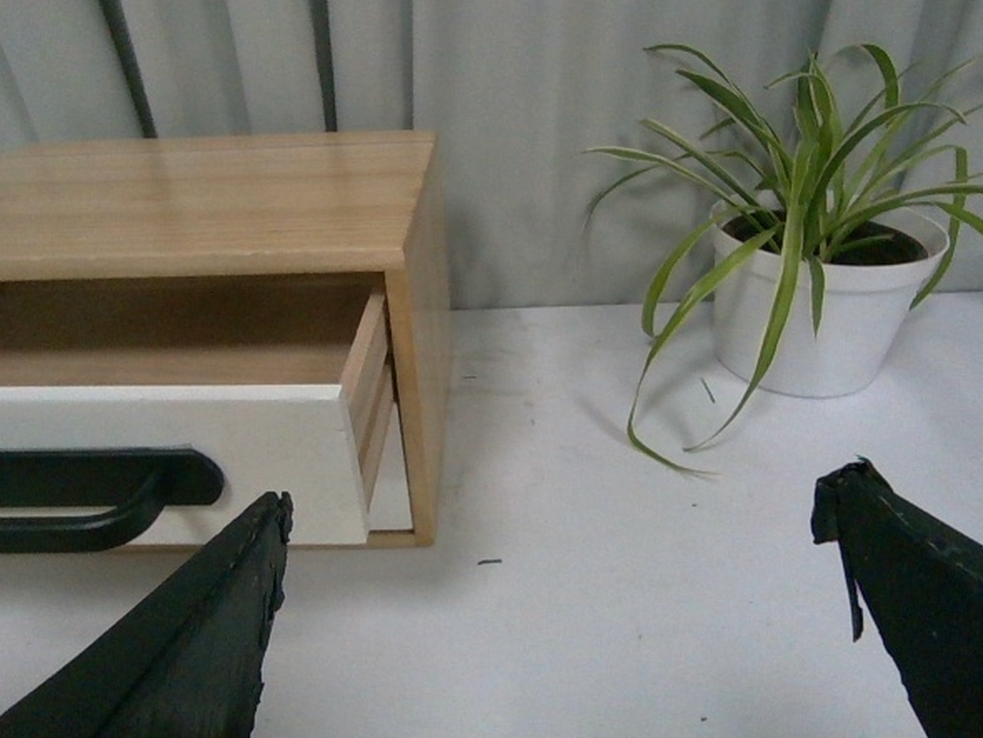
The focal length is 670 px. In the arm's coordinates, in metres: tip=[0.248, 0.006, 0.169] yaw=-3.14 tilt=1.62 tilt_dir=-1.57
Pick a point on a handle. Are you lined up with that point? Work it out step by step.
Handle: at (137, 480)
Spot straight below the gripper: below the image
Error right in the image ≈ -0.143 m
Error up in the image ≈ 0.124 m
Image right, in the arm's axes = (cos(yaw), sin(yaw)) = (cos(-3.14), sin(-3.14)) = (-1.000, -0.002)
Image up, in the arm's axes = (-sin(yaw), cos(yaw)) = (0.002, -1.000)
Move = error right × image right + error up × image up = -0.143 × (-1.000, -0.002) + 0.124 × (0.002, -1.000) = (0.143, -0.124) m
Target = tip + move = (0.248, 0.006) + (0.143, -0.124) = (0.391, -0.118) m
Length of the move = √(0.143² + (-0.124)²) = 0.189 m
Lined up (within 0.02 m)? 0.189 ≥ 0.02, so no
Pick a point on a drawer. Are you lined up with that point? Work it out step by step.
Drawer: at (260, 372)
Spot straight below the gripper: below the image
Error right in the image ≈ -0.136 m
Error up in the image ≈ 0.252 m
Image right, in the arm's axes = (cos(yaw), sin(yaw)) = (cos(-3.14), sin(-3.14)) = (-1.000, -0.002)
Image up, in the arm's axes = (-sin(yaw), cos(yaw)) = (0.002, -1.000)
Move = error right × image right + error up × image up = -0.136 × (-1.000, -0.002) + 0.252 × (0.002, -1.000) = (0.137, -0.252) m
Target = tip + move = (0.248, 0.006) + (0.137, -0.252) = (0.385, -0.246) m
Length of the move = √(0.137² + (-0.252)²) = 0.287 m
Lined up (within 0.02 m)? 0.287 ≥ 0.02, so no
